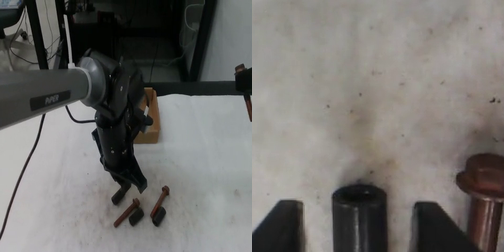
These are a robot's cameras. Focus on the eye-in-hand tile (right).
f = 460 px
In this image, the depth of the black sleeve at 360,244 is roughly 5.7 in.
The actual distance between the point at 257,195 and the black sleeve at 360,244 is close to 1.5 in.
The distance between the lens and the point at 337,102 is 5.9 in.
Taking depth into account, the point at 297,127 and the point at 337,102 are 0.6 in apart.
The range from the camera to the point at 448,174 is 6.2 in.
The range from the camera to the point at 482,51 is 5.9 in.
